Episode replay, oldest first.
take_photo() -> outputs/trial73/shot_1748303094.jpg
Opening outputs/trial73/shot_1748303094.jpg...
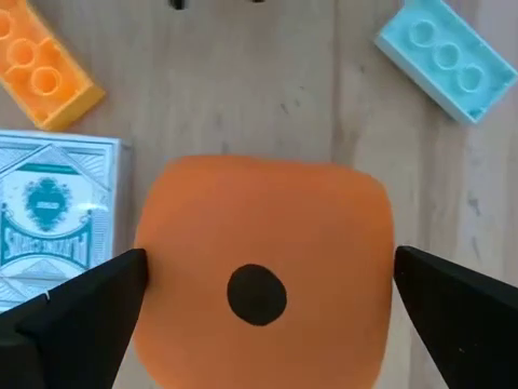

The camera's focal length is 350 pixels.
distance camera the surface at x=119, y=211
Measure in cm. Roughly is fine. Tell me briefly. About 17 centimeters from the camera.
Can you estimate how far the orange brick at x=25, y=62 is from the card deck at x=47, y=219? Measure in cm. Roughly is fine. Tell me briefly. Looks like 7 centimeters.
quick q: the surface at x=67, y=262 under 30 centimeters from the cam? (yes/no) Yes.
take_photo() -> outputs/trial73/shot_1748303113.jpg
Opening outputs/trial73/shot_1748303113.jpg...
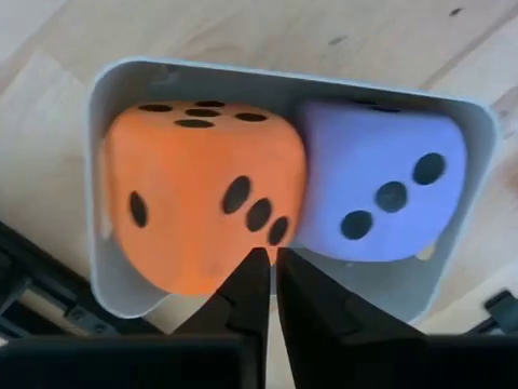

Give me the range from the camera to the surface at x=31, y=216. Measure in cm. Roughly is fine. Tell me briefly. Maybe 25 centimeters.
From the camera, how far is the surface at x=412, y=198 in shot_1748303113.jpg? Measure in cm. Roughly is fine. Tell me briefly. I'd say 18 centimeters.
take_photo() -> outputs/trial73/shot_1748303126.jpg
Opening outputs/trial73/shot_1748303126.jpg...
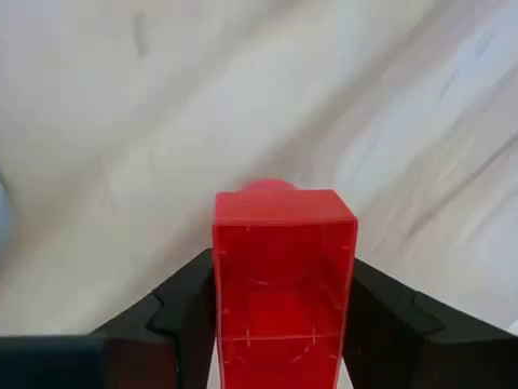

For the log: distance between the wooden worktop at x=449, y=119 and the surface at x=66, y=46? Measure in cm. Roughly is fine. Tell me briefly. Roughly 16 centimeters in a straight line.
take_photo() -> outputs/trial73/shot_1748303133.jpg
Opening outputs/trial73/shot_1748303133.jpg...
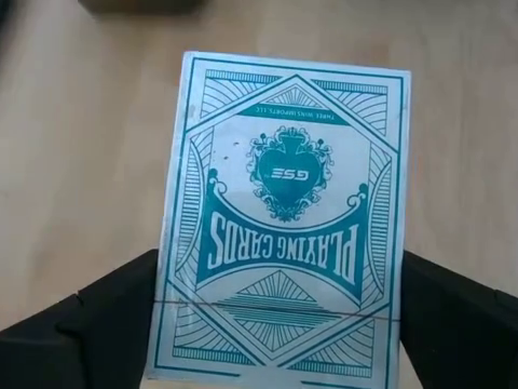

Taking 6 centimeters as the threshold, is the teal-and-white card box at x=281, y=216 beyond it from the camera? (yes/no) Yes.
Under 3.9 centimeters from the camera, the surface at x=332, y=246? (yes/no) No.
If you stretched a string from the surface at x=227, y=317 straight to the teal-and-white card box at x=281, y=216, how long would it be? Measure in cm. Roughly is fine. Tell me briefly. Roughly 3 centimeters in a straight line.
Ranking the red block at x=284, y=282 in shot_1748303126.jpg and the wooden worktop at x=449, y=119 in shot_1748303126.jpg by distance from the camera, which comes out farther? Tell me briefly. The more distant is the wooden worktop.
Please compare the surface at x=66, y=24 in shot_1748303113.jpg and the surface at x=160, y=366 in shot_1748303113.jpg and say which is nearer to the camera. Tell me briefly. The surface at x=160, y=366 in shot_1748303113.jpg sits closer.
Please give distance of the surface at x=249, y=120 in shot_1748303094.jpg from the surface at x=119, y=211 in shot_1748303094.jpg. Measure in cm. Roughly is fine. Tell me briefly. Around 8 centimeters, point to point.
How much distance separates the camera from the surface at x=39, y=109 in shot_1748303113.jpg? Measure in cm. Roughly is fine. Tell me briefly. 22 centimeters, roughly.
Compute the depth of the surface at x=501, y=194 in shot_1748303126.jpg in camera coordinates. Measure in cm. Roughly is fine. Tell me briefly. About 16 centimeters from the camera.
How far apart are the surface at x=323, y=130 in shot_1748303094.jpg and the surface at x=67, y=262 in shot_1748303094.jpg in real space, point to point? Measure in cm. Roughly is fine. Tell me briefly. Around 14 centimeters.
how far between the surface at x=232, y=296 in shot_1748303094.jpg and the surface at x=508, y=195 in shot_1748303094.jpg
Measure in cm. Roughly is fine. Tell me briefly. Approximately 17 centimeters.
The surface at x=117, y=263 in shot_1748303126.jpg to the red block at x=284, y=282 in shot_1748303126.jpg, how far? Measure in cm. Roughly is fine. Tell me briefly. My estimate is 9 centimeters.
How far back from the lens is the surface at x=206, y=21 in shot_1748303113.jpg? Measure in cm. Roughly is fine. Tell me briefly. I'd estimate 21 centimeters.
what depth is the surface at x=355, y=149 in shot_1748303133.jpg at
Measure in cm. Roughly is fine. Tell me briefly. The camera is 9 centimeters from the surface at x=355, y=149 in shot_1748303133.jpg.
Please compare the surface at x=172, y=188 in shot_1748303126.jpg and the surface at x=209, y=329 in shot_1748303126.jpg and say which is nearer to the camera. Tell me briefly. The surface at x=209, y=329 in shot_1748303126.jpg is the nearer one.
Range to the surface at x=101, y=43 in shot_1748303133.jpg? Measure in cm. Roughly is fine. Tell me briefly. The camera is 29 centimeters from the surface at x=101, y=43 in shot_1748303133.jpg.
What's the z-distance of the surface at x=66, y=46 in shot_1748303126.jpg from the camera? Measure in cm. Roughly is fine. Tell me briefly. Close to 13 centimeters.
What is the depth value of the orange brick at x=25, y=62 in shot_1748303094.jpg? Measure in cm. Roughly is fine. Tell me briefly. I'd estimate 15 centimeters.
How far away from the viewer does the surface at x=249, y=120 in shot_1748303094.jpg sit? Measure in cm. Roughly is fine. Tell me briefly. About 18 centimeters from the camera.
